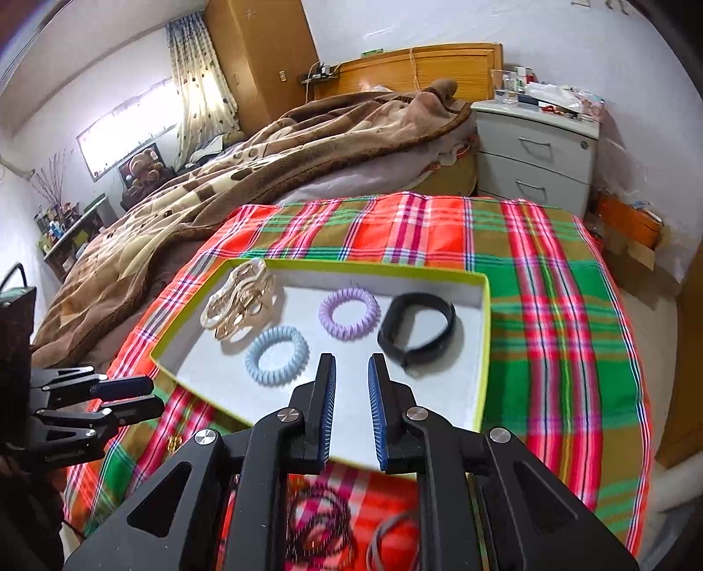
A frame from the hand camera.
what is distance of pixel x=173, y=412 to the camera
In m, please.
It's roughly 0.199 metres from the lens.

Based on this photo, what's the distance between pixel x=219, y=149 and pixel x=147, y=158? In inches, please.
Roughly 26.6 inches.

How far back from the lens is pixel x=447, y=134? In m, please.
It's roughly 0.667 metres from the lens.

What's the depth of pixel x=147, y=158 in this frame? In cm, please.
160.1 centimetres, roughly.

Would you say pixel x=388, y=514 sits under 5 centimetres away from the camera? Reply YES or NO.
NO

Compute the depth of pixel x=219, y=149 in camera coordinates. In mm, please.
Looks like 1922 millimetres.

